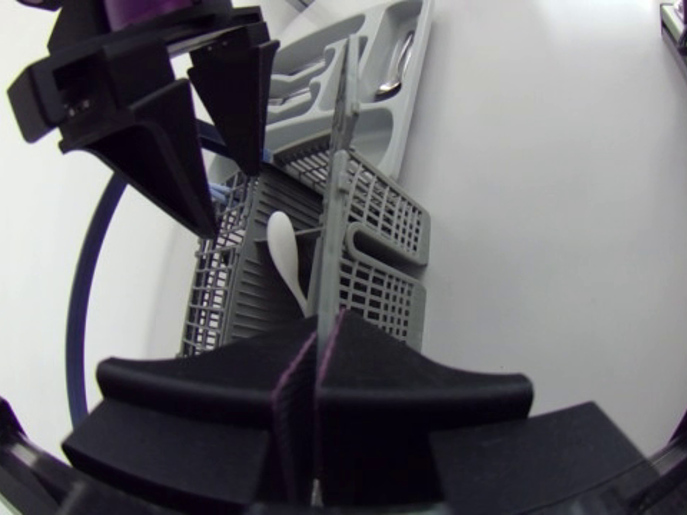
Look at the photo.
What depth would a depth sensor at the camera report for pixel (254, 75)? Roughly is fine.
138 millimeters
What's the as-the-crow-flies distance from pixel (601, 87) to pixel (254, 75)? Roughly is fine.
255 millimeters
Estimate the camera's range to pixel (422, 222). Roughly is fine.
234 millimeters
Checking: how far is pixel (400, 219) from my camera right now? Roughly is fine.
207 millimeters
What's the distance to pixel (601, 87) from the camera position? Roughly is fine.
168 millimeters
